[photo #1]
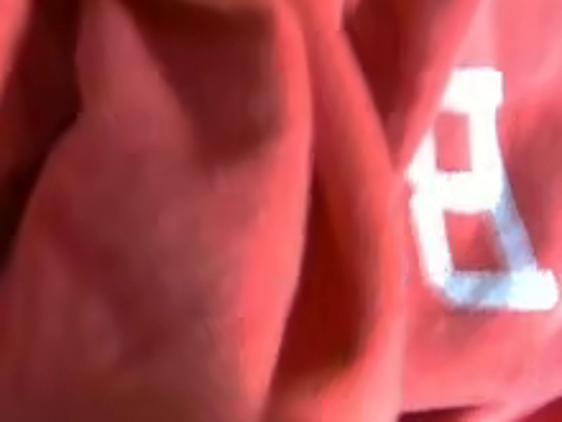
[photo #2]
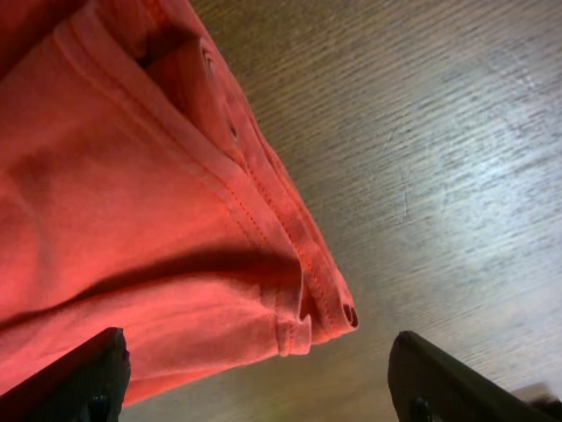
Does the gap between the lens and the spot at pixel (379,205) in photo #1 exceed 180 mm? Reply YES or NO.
NO.
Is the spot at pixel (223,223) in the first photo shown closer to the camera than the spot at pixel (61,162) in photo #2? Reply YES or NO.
YES.
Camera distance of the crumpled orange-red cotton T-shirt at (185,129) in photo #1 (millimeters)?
~109 mm.
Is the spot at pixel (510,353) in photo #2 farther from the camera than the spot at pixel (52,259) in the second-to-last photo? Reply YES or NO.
YES.
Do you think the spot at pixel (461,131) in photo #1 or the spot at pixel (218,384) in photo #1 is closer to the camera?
The spot at pixel (218,384) in photo #1.
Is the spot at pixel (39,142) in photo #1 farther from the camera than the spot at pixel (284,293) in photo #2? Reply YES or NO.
NO.
